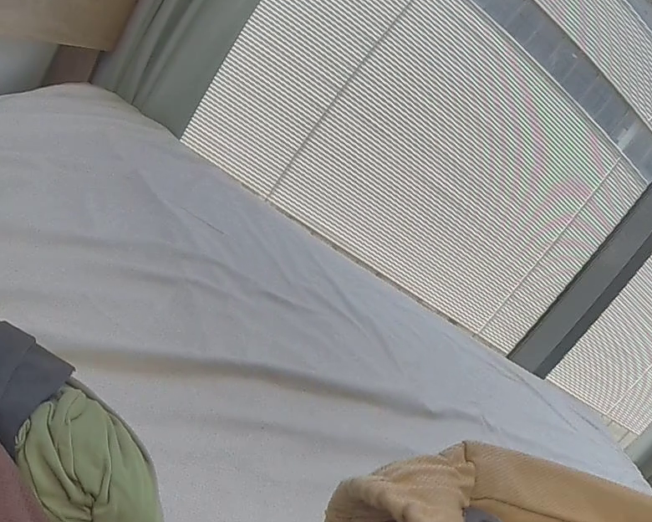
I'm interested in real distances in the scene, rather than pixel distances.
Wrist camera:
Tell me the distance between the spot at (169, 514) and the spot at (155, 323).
22.9 centimetres
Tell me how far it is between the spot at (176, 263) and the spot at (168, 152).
46.3 centimetres
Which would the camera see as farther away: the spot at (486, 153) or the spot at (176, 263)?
the spot at (486, 153)
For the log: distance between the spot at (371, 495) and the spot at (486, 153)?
132.0 centimetres
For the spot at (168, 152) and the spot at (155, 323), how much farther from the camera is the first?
49.9 centimetres
